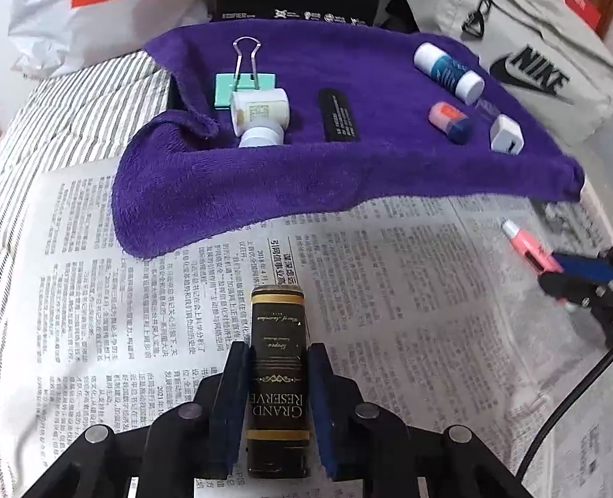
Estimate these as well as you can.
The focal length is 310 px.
Input: Does pixel <47, 370> lie beyond 8 inches of the camera? Write 1 for yes and 0 for no.
Output: 0
Input: Tell me the distance between the camera and pixel <224, 15>. [inches] Roughly is fine.
Output: 12
Input: Give me the range from the camera to pixel <383, 256>. [inches] Roughly is fine.
Output: 6
Input: In this image, is pixel <194, 449> over 1 inch away from the camera? Write 1 for yes and 0 for no.
Output: 1
